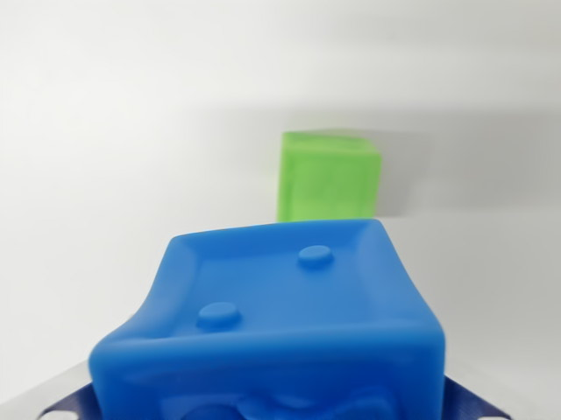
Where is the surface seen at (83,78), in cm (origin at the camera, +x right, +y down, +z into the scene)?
(-12.3, -8.1, 27.1)

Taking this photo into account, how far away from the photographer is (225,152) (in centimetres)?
28.4

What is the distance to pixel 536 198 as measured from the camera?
0.291 meters

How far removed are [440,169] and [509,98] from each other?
5.8 centimetres

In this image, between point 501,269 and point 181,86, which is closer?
point 181,86

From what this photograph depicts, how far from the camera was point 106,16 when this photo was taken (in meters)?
0.260

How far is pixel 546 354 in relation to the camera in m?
0.325

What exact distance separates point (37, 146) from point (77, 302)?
0.110m

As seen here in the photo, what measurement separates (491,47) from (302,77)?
112 mm

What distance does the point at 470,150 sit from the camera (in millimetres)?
282

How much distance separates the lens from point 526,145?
281 mm

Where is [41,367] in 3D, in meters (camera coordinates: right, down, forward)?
(-0.181, 0.116, 0.330)

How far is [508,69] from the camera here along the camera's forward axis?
268 millimetres

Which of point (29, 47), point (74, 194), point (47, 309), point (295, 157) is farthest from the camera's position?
point (47, 309)

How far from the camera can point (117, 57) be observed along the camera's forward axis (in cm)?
26.7

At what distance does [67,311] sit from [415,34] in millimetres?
294

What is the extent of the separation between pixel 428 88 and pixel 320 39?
7.2 centimetres

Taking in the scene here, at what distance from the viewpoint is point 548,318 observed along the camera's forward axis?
316mm

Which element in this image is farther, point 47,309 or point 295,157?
point 47,309

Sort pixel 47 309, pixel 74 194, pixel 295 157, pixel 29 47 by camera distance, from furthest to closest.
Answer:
pixel 47 309 → pixel 74 194 → pixel 29 47 → pixel 295 157

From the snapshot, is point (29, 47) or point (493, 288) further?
point (493, 288)

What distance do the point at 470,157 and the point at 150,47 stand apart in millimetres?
208

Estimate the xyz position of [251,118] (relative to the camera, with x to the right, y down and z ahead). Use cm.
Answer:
(-2.3, -5.8, 27.8)
